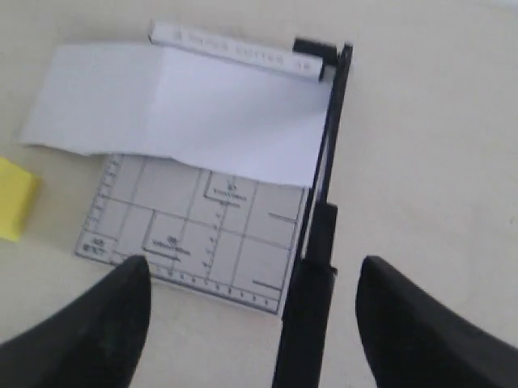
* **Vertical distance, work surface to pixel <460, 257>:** 0 mm.
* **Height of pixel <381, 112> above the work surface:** 0 mm.
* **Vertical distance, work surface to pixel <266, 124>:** 38 mm.
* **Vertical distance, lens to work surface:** 377 mm.
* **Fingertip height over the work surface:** 252 mm.
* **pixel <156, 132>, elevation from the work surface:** 43 mm.
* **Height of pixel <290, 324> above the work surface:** 161 mm.
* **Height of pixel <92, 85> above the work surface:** 33 mm.
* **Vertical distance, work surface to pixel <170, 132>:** 43 mm.
